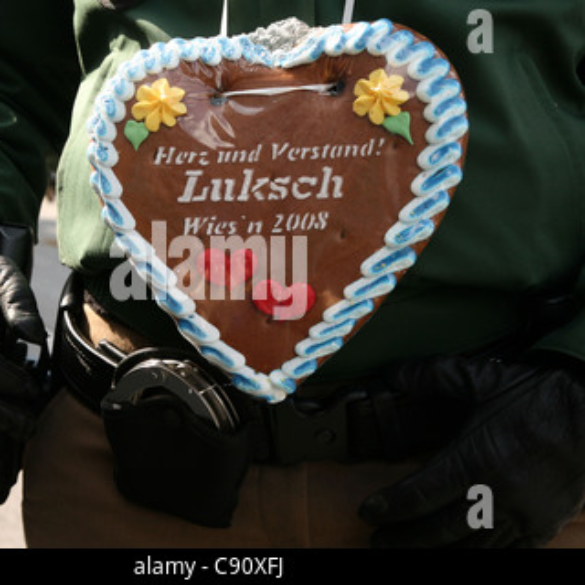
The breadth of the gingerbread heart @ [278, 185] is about 237 millimeters.
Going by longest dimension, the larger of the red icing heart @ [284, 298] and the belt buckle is the belt buckle.
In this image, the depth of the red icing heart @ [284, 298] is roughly 1033 millimeters.
